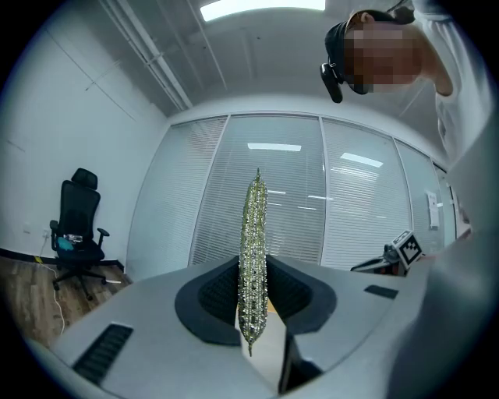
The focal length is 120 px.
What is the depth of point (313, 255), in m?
0.790
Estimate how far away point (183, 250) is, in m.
0.968
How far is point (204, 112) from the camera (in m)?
1.481
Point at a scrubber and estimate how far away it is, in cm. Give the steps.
Location: (253, 249)
Opposite edges: (239, 261), (266, 261)
Apparent size = 266 - 239 = 27 px
Real size ~ 1.9 cm
Distance from the camera = focal length * real size / apparent size = 120 * 1.9 / 27 = 8.4 cm
